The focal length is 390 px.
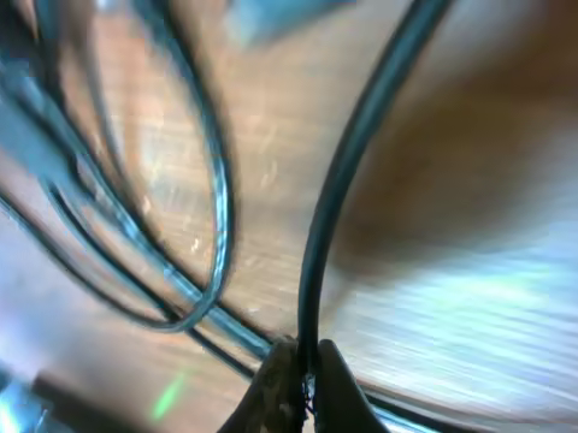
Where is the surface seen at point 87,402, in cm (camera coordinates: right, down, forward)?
(-19.5, 18.1, 39.1)

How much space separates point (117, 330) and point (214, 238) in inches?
5.19

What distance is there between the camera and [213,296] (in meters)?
0.143

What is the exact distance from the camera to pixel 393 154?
76 millimetres

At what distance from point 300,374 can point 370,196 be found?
0.130 feet

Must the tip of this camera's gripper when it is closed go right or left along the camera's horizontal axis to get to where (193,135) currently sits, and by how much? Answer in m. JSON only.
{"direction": "left", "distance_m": 0.030}

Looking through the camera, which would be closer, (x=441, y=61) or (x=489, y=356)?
(x=441, y=61)

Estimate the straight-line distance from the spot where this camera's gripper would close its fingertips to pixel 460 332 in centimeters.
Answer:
3.8

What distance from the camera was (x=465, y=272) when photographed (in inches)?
3.35

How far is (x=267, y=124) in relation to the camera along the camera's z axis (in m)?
0.086

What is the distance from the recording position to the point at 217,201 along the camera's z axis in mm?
111

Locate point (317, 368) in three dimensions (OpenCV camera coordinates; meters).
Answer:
(0.006, 0.030, 0.076)

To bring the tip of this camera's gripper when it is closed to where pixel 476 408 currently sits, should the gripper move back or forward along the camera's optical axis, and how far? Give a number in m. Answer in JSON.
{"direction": "forward", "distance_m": 0.018}

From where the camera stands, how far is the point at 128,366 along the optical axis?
253 millimetres

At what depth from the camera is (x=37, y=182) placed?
154 mm

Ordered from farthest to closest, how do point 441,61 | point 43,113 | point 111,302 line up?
1. point 111,302
2. point 43,113
3. point 441,61

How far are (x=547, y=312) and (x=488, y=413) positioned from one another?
1.92 inches

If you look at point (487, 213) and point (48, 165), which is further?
point (48, 165)

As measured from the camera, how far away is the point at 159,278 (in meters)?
0.156

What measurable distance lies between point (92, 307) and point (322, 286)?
0.161 m

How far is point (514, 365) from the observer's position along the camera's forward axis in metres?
0.095

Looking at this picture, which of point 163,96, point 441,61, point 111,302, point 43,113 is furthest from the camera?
point 111,302

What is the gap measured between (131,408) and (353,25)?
1.133ft

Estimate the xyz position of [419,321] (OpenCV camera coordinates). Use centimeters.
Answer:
(3.5, 2.8, 10.2)

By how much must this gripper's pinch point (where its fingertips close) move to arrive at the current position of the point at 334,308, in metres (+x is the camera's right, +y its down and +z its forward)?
(0.008, -0.007, 0.021)
